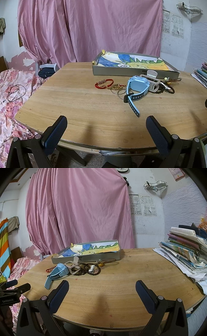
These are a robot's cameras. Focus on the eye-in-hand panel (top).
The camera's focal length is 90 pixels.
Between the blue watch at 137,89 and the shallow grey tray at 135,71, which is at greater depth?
shallow grey tray

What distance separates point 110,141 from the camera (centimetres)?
13.1

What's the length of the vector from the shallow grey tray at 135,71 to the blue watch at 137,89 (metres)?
0.090

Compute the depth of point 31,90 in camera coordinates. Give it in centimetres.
67.0

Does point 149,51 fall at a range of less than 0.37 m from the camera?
No.

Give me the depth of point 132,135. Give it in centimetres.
13.5

